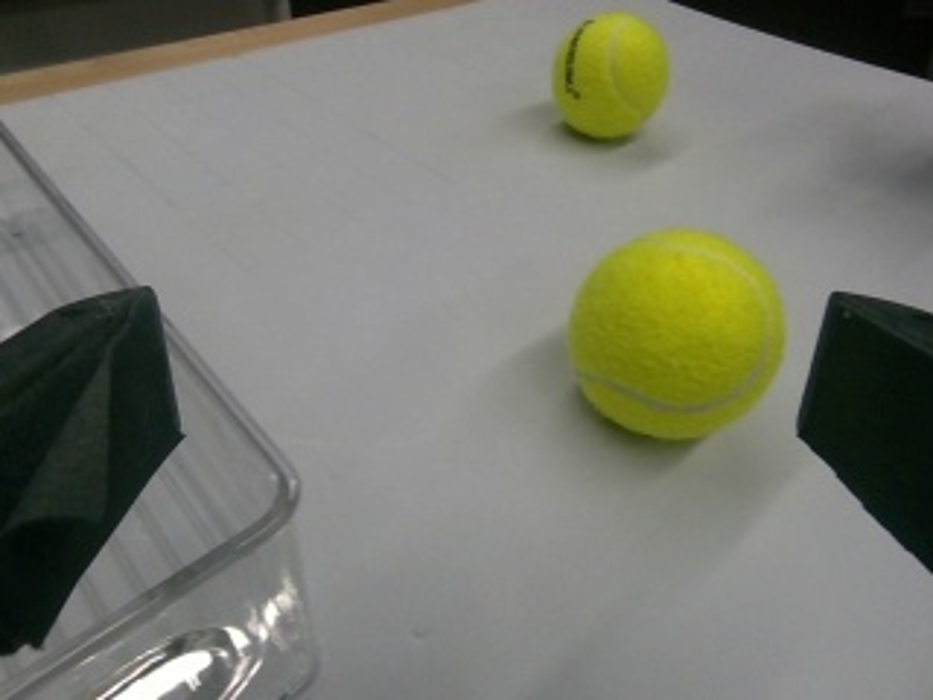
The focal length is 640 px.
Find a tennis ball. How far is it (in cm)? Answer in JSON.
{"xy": [677, 310], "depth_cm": 17.4}
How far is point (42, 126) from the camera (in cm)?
34.6
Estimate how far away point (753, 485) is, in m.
0.203
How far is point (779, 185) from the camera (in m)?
0.359
